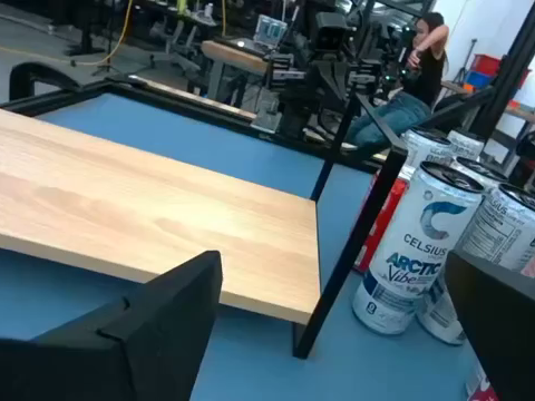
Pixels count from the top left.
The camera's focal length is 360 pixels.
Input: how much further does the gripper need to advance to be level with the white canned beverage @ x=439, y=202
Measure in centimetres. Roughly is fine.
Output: approx. 17 centimeters
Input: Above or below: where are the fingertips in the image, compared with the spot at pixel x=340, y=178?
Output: below
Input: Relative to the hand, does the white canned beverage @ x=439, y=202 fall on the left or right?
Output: right
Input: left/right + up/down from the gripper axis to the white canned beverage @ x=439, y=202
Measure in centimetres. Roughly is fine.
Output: right by 10 centimeters and down by 4 centimeters
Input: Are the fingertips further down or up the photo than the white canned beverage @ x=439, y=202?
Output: down
